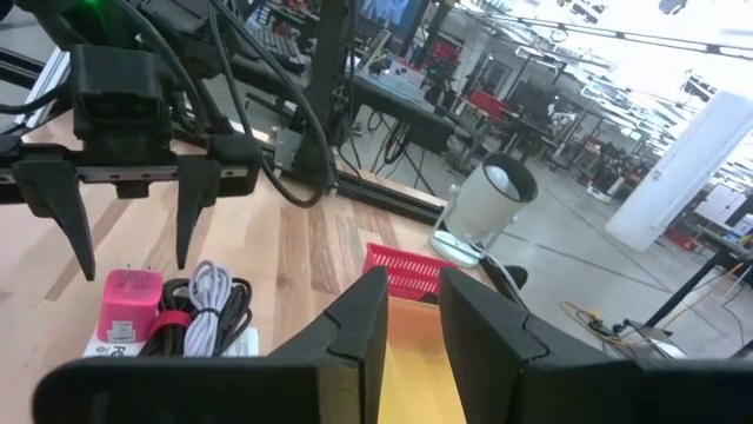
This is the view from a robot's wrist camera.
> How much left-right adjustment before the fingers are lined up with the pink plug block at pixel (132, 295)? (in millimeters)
178 millimetres left
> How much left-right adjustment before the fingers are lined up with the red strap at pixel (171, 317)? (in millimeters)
158 millimetres left
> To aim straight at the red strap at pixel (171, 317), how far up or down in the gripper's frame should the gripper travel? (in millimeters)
107 millimetres down
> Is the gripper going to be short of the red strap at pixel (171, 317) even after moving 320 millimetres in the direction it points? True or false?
false
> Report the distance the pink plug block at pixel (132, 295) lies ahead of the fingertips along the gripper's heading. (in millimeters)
approx. 125 millimetres
